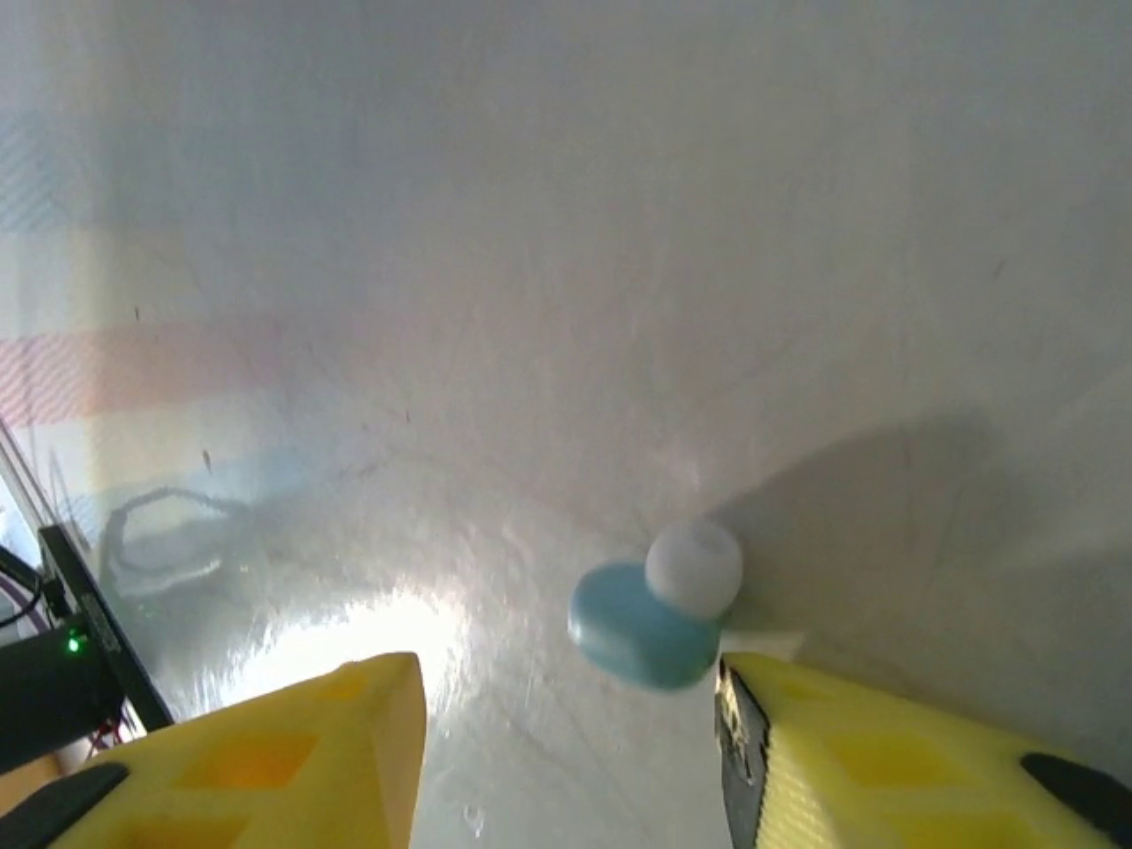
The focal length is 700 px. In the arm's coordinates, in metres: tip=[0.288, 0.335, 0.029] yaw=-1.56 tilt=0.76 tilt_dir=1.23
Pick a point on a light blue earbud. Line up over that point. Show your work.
Light blue earbud: at (648, 619)
Spot straight below the gripper: (582, 680)
Offset right in the image: about 0.009 m
Offset up in the image: about 0.011 m
Image right, in the arm's axes = (cos(yaw), sin(yaw)) = (cos(-1.56), sin(-1.56)) = (0.011, -1.000)
Image up, in the arm's axes = (-sin(yaw), cos(yaw)) = (1.000, 0.011)
Move = offset right * image right + offset up * image up = 0.009 * (0.011, -1.000) + 0.011 * (1.000, 0.011) = (0.011, -0.009) m
Target = tip + move = (0.288, 0.335) + (0.011, -0.009) = (0.299, 0.326) m
Distance to move = sqrt(0.011^2 + (-0.009)^2) = 0.014 m
Lined up already (within 0.02 m)? 0.014 < 0.02, so yes
